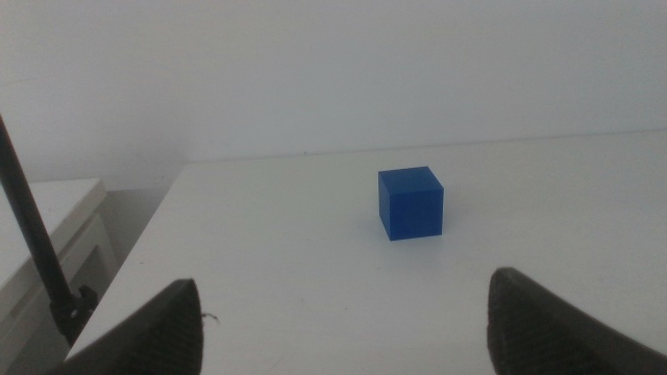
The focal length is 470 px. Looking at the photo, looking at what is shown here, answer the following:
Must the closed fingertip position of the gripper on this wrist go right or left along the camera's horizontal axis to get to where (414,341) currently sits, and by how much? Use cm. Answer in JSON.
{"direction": "right", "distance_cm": 5.0}

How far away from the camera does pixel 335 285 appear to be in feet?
1.300

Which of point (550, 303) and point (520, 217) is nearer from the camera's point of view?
point (550, 303)

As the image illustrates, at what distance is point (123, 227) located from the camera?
0.714m

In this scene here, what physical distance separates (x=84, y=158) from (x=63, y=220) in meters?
0.153

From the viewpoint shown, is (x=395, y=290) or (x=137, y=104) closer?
(x=395, y=290)

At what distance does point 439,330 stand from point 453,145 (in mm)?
359

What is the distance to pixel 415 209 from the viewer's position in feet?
1.407

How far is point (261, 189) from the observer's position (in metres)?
0.572

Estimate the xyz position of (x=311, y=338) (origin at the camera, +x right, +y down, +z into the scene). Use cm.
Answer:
(-2.0, 10.8, 34.5)

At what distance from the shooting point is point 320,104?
2.047ft

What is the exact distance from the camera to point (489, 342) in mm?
119

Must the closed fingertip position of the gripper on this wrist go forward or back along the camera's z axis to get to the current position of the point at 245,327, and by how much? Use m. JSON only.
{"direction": "forward", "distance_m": 0.241}

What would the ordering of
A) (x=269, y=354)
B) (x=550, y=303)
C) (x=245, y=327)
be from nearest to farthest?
(x=550, y=303), (x=269, y=354), (x=245, y=327)

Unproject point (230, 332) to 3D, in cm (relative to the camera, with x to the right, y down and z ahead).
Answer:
(-8.1, 10.8, 35.7)

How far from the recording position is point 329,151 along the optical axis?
2.150 feet

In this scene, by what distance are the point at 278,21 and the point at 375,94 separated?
15.1 cm

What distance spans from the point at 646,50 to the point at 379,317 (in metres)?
0.503

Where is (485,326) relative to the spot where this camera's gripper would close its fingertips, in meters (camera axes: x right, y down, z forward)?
(0.102, 0.070, 0.222)

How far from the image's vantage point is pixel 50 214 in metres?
0.553

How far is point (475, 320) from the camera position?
348 mm

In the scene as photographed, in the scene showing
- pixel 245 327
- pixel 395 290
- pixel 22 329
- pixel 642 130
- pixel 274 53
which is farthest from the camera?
pixel 642 130

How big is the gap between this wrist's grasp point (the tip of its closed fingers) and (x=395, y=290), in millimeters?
274

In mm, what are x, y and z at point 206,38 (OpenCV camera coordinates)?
(-162, -188, 584)

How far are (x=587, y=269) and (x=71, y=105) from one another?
2.064 feet

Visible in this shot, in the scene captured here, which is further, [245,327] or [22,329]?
[22,329]

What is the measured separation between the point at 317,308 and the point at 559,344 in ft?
0.982
